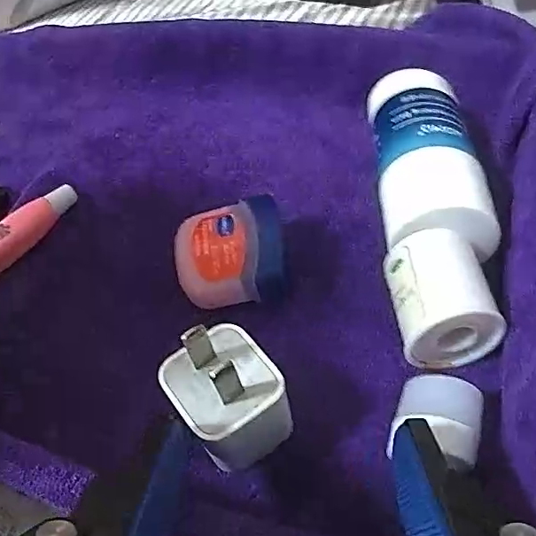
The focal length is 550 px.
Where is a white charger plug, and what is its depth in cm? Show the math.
Position in the image: (225, 386)
Edge pixels: (183, 334), (273, 449)
Size in the image = √((273 − 183)² + (449 − 334)²) = 146 px
True size ≈ 3.8 cm
Depth = focal length × true size / size in the image = 550 × 3.8 / 146 = 14.3 cm
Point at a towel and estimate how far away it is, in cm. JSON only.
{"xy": [167, 122], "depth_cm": 24.0}
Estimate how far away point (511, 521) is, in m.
0.079
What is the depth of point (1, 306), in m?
0.188
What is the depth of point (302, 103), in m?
0.232
